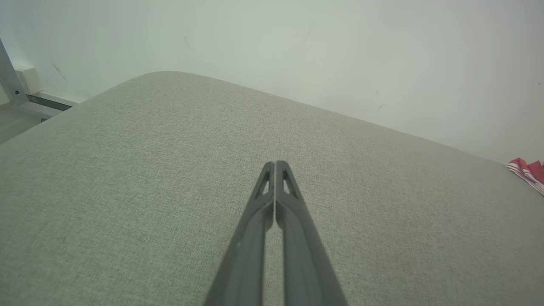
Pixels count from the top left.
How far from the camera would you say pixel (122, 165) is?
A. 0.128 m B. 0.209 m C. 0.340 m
B
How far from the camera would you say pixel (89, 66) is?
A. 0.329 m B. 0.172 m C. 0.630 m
C
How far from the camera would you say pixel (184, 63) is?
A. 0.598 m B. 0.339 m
A
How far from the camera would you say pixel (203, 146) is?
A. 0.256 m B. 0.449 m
A
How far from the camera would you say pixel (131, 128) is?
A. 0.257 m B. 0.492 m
A
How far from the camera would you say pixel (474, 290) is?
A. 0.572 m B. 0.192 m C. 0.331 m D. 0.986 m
B
